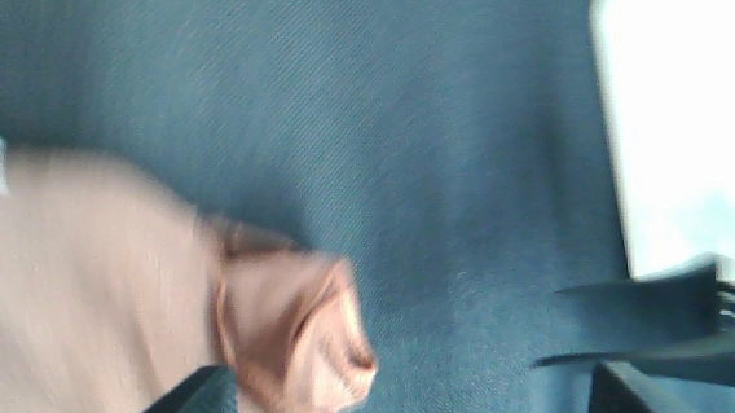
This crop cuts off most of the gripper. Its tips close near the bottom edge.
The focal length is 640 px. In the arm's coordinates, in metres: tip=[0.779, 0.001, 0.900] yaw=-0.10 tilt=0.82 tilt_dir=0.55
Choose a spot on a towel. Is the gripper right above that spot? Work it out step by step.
Towel: at (131, 310)
Going straight down, the gripper lands at: (124, 353)
Error right in the picture ≈ 0.001 m
Error up in the picture ≈ 0.016 m
Picture right, in the arm's axes = (cos(yaw), sin(yaw)) = (cos(-0.10), sin(-0.10)) = (0.995, -0.100)
Picture up, in the arm's axes = (-sin(yaw), cos(yaw)) = (0.100, 0.995)
Move = error right × picture right + error up × picture up = 0.001 × (0.995, -0.100) + 0.016 × (0.100, 0.995) = (0.003, 0.016) m
Target = tip + move = (0.779, 0.001) + (0.003, 0.016) = (0.782, 0.017) m
Length of the move = √(0.003² + 0.016²) = 0.016 m
Lined up (within 0.02 m)? 0.016 < 0.02, so yes
